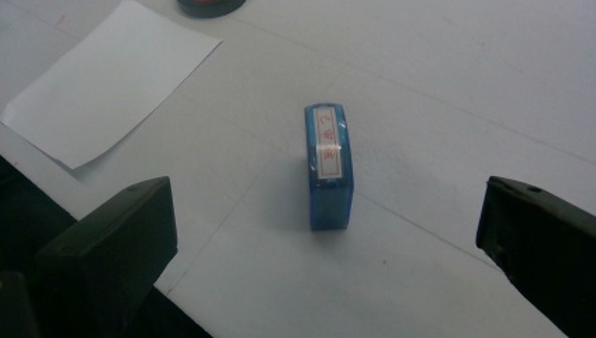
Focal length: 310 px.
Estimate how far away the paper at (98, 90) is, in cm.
24.8
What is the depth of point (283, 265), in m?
0.171
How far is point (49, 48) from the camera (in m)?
0.271
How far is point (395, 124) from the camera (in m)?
0.208
